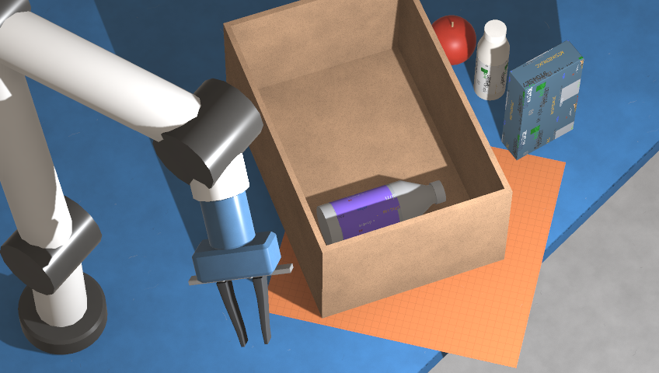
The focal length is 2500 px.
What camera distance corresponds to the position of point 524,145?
11.162 ft

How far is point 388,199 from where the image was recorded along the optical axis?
331.5 centimetres

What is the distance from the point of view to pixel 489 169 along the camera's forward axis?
324.1 cm

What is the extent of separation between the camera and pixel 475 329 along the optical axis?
3.284 metres

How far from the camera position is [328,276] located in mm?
3203

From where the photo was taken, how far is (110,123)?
3454 mm

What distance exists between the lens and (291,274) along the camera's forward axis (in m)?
3.327

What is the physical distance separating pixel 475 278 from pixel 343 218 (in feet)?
0.639

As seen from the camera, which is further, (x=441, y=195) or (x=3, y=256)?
(x=441, y=195)

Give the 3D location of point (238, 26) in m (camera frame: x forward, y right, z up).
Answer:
(3.340, -0.122, 0.215)

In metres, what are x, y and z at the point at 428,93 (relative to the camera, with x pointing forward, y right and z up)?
(3.432, 0.136, 0.128)

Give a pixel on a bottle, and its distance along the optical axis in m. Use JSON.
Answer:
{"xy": [492, 61], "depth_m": 3.399}

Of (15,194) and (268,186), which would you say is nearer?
(15,194)

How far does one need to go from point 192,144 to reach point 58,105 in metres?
0.698

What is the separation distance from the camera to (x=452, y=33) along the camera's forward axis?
346.1 cm

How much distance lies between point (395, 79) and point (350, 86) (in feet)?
0.207

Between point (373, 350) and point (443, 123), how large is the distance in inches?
13.54
